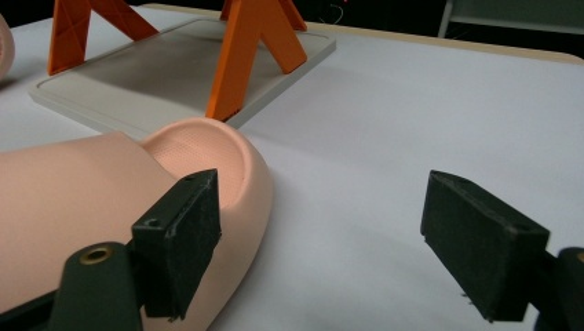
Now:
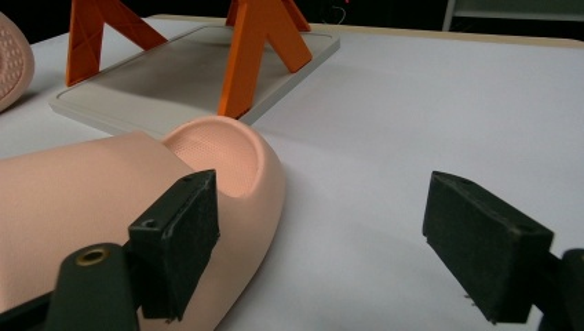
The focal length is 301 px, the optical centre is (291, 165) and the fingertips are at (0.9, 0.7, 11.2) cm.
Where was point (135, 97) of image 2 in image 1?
[121, 90]
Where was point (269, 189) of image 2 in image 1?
[256, 197]
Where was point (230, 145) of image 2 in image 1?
[216, 149]
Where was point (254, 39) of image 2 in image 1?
[247, 36]
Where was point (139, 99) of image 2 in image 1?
[126, 94]
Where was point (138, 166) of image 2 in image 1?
[114, 172]
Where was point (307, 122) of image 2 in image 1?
[299, 126]
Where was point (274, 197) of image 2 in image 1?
[261, 206]
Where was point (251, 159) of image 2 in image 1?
[237, 164]
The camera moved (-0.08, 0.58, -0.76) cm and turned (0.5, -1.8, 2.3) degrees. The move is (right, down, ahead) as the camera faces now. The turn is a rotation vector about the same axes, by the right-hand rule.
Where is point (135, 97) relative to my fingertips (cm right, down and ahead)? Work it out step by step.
Match in image 1: (121, 90)
Lens distortion: small
Corrected for the turn = (121, 90) rotated by (-0.5, 1.8, -2.3) degrees = (131, 101)
Disparity in x = 131 − 135 = -4 px, too small to triangulate
Depth ≈ 30.4 cm
Right of the camera ≈ -15.9 cm
Down from the camera ≈ -7.0 cm
From the fingertips = (right, down, depth) − fingertips = (-15.9, -7.0, 30.4) − (0.9, 0.7, 11.2) = (-16.8, -7.7, 19.2) cm
Between the fingers? no
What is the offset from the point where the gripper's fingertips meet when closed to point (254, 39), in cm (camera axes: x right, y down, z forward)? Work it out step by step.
Match in image 1: (247, 36)
Lens distortion: small
Corrected for the turn = (247, 36) rotated by (-0.5, 1.8, -2.3) degrees = (252, 41)
Disparity in x = 252 − 254 = -2 px, too small to triangulate
Depth ≈ 22.9 cm
Right of the camera = (x − centre x) × depth ÷ focal length = (254 − 291) × 22.9 ÷ 301 = -2.8 cm
Down from the camera = (y − centre y) × depth ÷ focal length = (39 − 165) × 22.9 ÷ 301 = -9.6 cm
From the fingertips = (right, down, depth) − fingertips = (-2.8, -9.6, 22.9) − (0.9, 0.7, 11.2) = (-3.7, -10.3, 11.7) cm
Between the fingers? no
